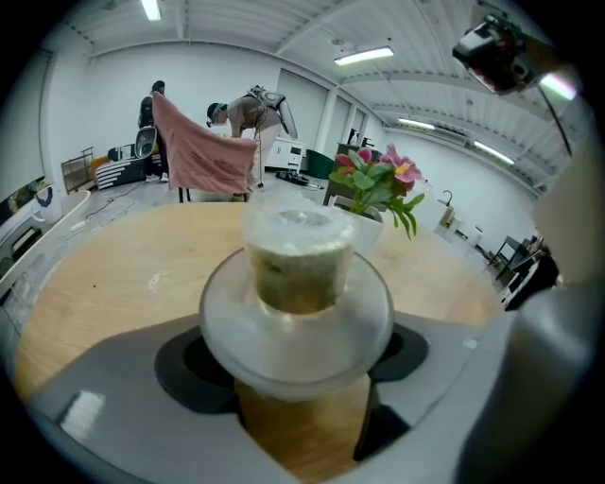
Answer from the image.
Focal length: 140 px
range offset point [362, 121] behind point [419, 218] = 7.1 feet
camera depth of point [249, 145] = 2.6 feet
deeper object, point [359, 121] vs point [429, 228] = Point [359, 121]
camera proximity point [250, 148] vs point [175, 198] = Point [250, 148]
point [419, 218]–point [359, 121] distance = 15.0 feet
